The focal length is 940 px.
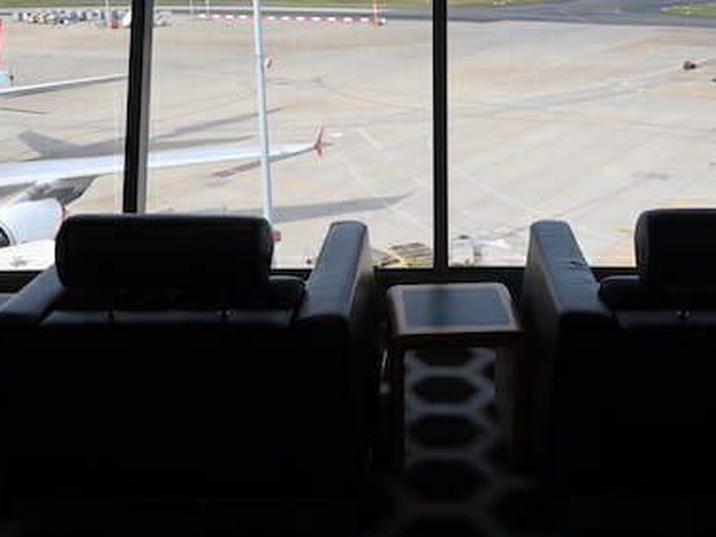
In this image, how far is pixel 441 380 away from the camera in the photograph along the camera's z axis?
12.0 ft

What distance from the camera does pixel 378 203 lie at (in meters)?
4.93

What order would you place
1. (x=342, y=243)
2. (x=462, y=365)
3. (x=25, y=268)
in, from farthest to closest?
(x=25, y=268) → (x=462, y=365) → (x=342, y=243)

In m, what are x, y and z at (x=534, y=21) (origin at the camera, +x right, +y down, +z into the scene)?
(1.02, -1.43, 5.30)

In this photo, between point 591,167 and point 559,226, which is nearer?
point 559,226

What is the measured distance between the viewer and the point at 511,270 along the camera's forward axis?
443 cm

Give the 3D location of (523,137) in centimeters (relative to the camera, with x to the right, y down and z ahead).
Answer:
(100, -79, 557)

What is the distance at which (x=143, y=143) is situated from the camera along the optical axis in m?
4.37

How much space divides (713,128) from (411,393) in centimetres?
279

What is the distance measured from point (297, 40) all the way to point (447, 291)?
2.38 meters

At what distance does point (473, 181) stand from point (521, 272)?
1.96 ft

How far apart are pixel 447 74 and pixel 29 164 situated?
258 cm

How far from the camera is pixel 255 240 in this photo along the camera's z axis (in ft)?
7.63

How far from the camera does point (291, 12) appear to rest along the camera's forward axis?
4973mm

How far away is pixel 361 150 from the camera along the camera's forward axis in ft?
18.2

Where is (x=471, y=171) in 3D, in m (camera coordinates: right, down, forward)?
(0.60, -0.51, 4.87)

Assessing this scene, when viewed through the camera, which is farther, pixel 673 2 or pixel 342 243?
pixel 673 2

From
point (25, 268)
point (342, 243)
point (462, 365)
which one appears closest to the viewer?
point (342, 243)

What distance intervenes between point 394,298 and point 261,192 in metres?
2.29

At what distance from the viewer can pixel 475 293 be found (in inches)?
127

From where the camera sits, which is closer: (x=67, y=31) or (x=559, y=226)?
(x=559, y=226)

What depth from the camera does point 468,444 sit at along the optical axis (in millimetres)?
3109

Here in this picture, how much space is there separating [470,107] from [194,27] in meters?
1.52
